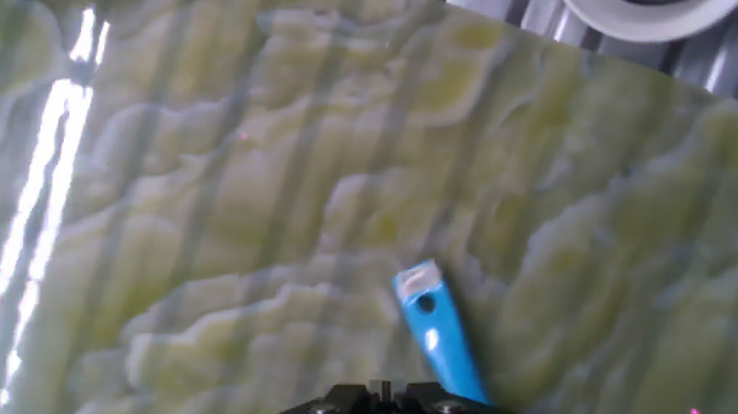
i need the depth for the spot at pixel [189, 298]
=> It's about 0.344 m away.
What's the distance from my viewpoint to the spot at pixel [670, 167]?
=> 0.317 m.
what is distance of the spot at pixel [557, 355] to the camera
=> It's roughly 0.329 m from the lens.
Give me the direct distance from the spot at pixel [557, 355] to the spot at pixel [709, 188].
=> Somewhere around 0.112 m.
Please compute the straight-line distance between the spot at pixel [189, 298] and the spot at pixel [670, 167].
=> Around 0.252 m, point to point.
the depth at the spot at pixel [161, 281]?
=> It's about 0.344 m away.
